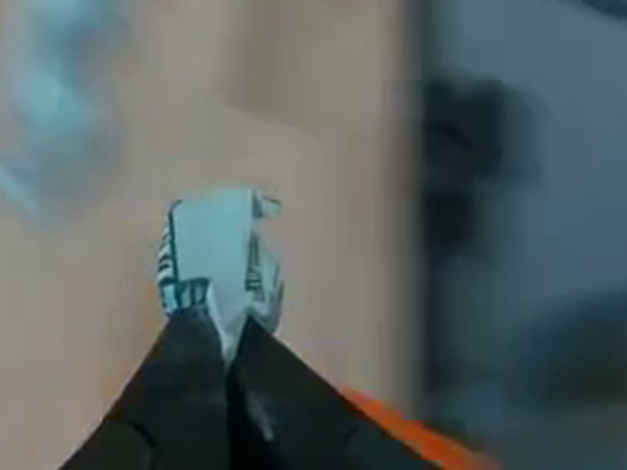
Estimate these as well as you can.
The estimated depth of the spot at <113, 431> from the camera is 7cm.
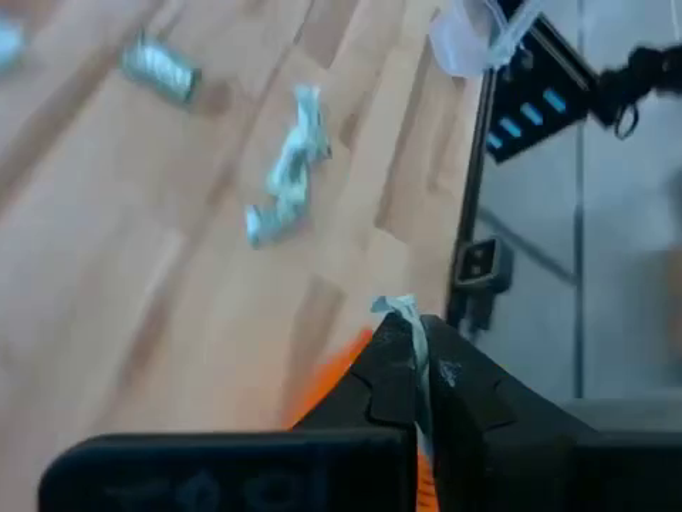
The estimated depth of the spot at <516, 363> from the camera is 167cm.
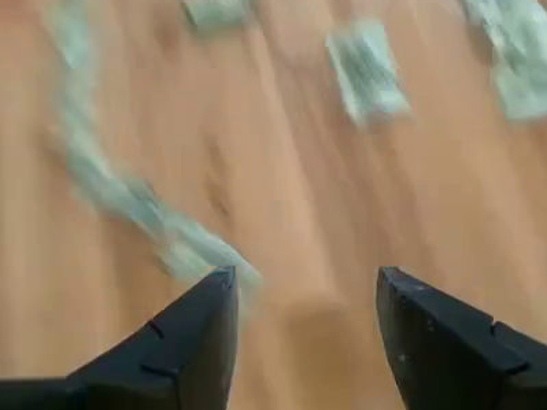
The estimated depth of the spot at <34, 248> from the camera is 28cm.
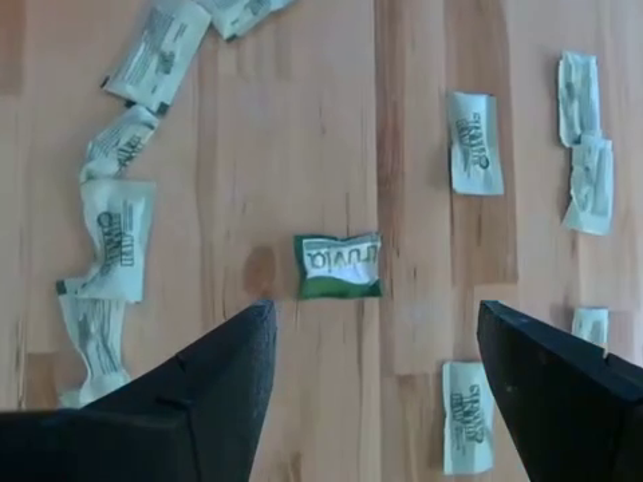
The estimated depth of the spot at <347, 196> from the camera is 24cm.
